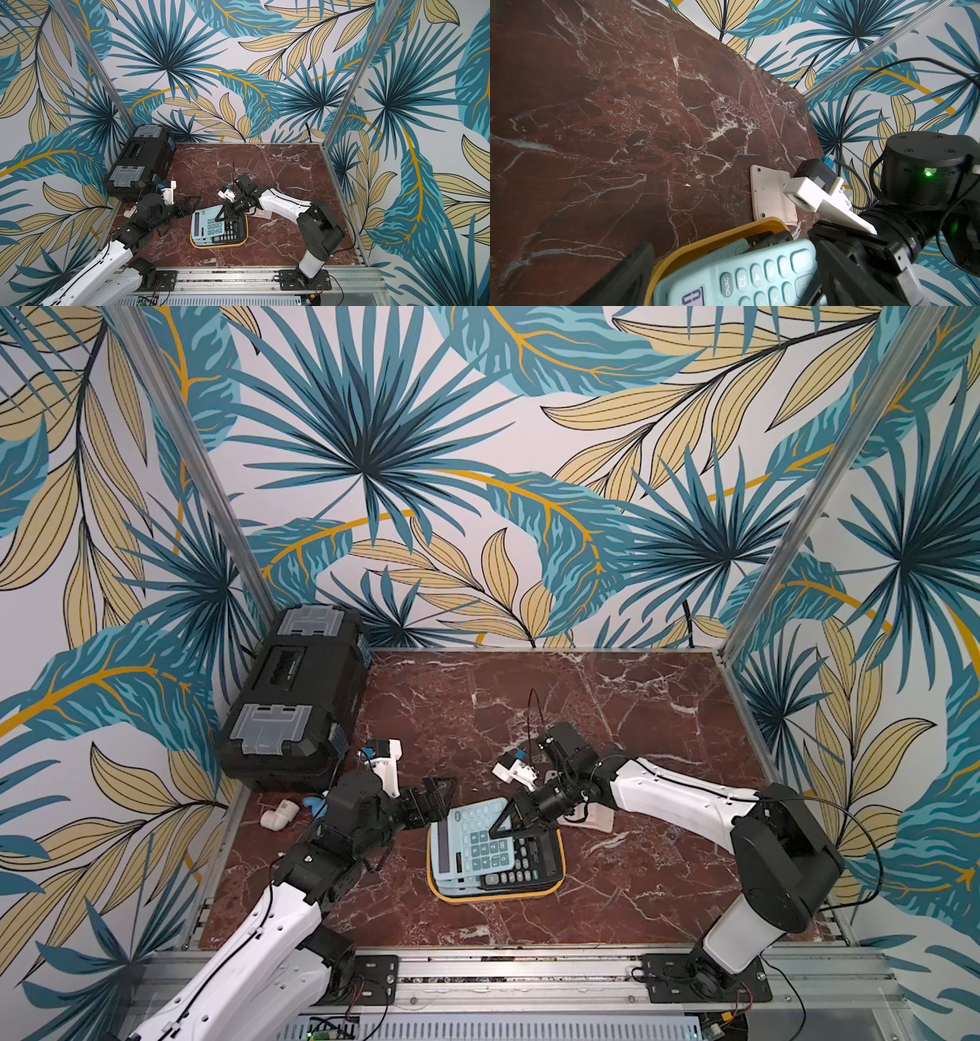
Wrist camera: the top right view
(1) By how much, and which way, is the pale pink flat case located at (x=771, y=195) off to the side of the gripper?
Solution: 8 centimeters to the right or so.
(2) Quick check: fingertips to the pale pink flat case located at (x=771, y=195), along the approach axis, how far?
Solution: Close to 24 centimeters.
